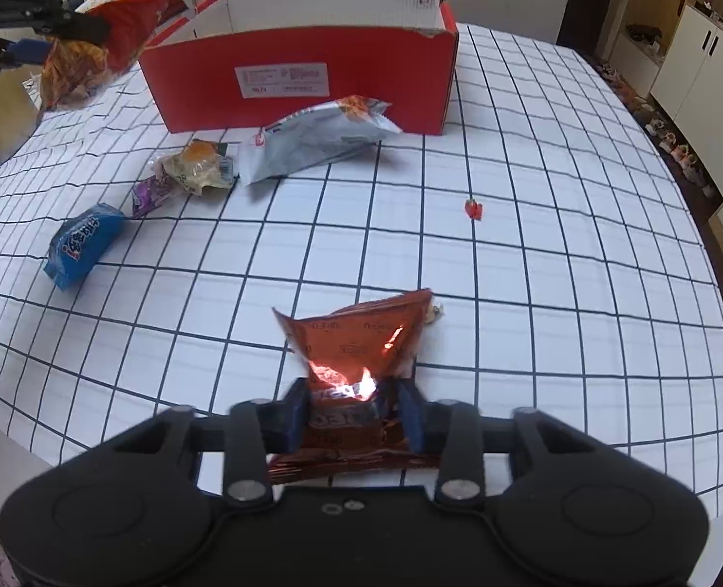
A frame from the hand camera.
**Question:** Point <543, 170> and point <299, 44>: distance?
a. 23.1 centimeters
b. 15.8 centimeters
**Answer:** a

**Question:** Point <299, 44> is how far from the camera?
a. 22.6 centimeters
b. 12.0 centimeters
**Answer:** a

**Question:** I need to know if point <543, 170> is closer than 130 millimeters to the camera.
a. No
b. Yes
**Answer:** a

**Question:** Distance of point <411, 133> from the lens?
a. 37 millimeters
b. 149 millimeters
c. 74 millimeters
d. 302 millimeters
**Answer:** d

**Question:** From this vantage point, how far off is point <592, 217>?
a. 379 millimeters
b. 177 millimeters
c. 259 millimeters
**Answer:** c

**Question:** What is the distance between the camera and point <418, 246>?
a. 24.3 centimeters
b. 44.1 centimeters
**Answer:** a

